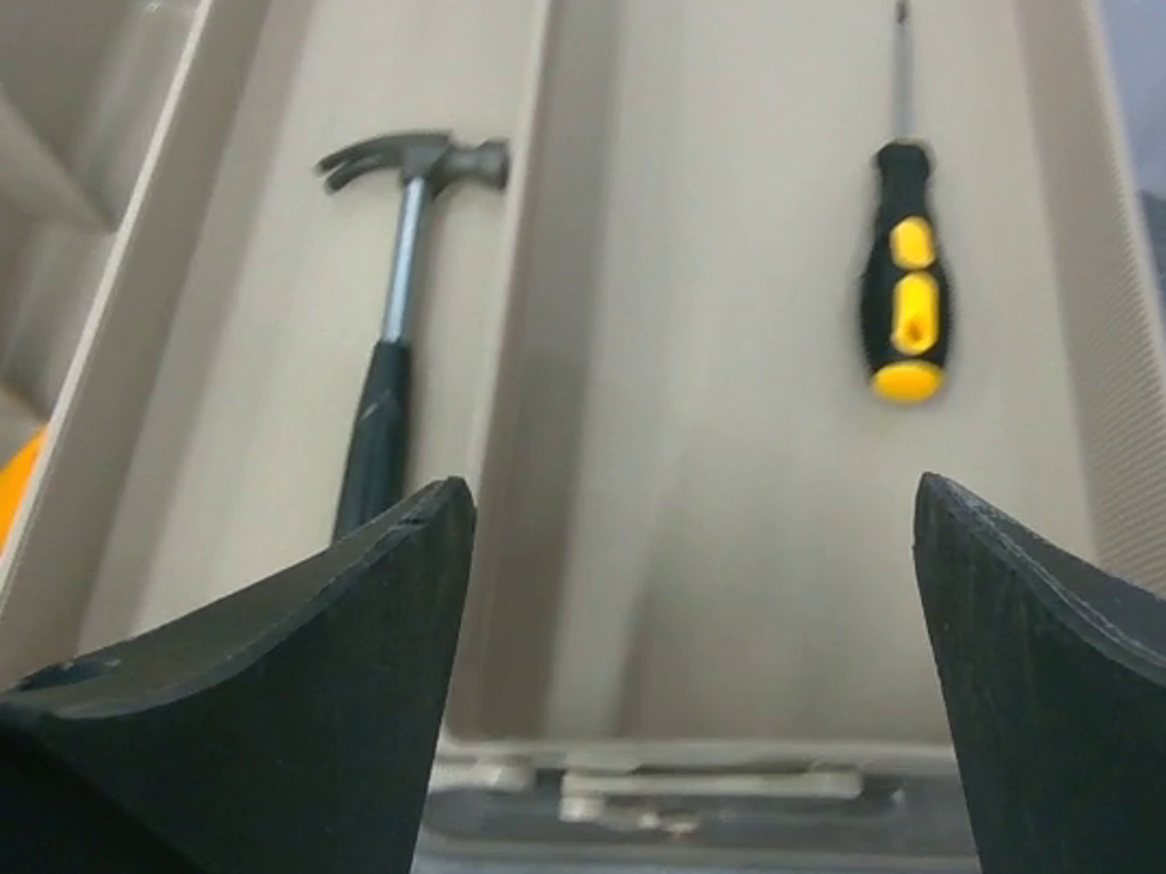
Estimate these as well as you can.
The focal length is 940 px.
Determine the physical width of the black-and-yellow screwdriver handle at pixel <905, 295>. 21mm.
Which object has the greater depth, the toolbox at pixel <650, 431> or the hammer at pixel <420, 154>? The hammer.
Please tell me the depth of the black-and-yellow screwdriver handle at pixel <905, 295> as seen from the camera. 247mm.
